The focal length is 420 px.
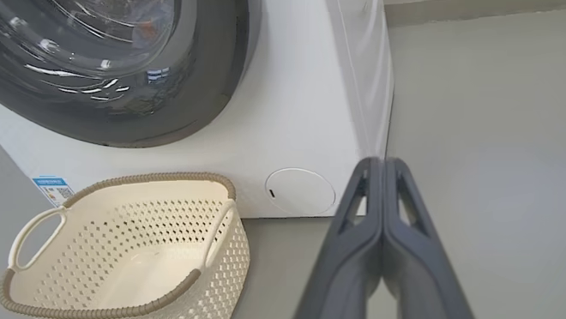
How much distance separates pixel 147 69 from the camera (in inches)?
21.68

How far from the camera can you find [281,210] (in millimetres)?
679

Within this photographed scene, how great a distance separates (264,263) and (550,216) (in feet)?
1.382

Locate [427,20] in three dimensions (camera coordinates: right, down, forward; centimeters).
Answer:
(41.0, -39.8, 112.5)

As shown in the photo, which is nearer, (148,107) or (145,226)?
(148,107)

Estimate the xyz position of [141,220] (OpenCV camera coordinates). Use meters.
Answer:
(-0.218, 0.093, 0.736)

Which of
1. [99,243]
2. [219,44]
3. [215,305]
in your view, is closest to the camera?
[219,44]

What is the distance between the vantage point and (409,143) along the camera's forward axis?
2.509 ft

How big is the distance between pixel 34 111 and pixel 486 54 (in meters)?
0.888

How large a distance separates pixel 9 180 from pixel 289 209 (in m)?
0.726

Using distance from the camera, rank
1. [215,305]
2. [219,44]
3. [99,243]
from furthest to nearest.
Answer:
[99,243] → [215,305] → [219,44]

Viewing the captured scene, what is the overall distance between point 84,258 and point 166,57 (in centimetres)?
35.9

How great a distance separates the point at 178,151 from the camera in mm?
644

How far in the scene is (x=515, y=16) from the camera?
1.038 m

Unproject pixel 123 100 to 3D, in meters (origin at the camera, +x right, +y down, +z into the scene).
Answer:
(-0.196, -0.075, 0.564)

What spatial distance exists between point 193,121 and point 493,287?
424 mm

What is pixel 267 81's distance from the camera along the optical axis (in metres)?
0.519

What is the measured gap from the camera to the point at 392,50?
1.054 m

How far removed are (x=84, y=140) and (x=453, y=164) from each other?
556 millimetres

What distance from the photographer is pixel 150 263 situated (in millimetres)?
748

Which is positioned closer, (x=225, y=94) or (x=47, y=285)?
(x=225, y=94)

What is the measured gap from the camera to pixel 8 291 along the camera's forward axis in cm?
60.6

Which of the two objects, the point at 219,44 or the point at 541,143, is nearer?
the point at 219,44
